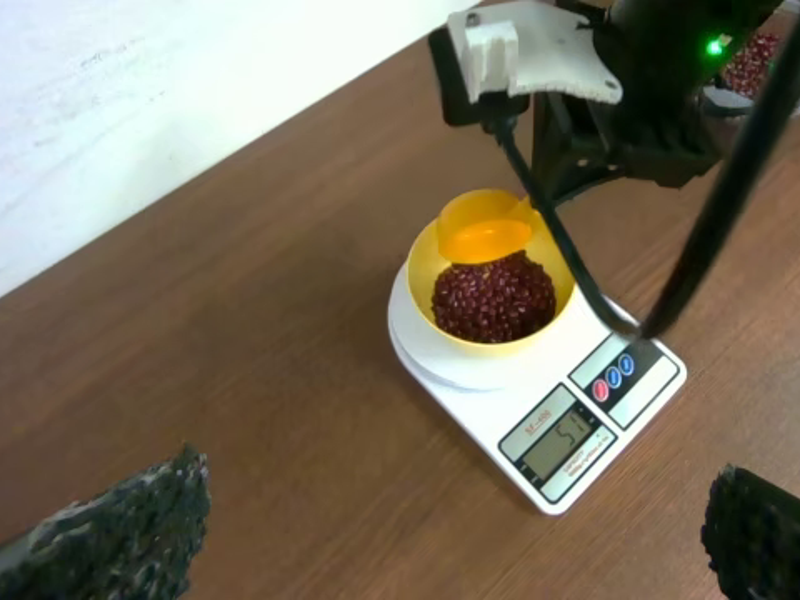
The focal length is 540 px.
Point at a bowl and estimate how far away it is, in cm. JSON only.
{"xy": [425, 264], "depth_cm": 40.5}
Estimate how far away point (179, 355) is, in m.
0.457
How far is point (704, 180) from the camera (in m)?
0.514
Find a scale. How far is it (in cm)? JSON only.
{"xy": [555, 402], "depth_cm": 39.1}
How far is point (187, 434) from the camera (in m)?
0.421
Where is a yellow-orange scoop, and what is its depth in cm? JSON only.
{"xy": [485, 219], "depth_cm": 36.3}
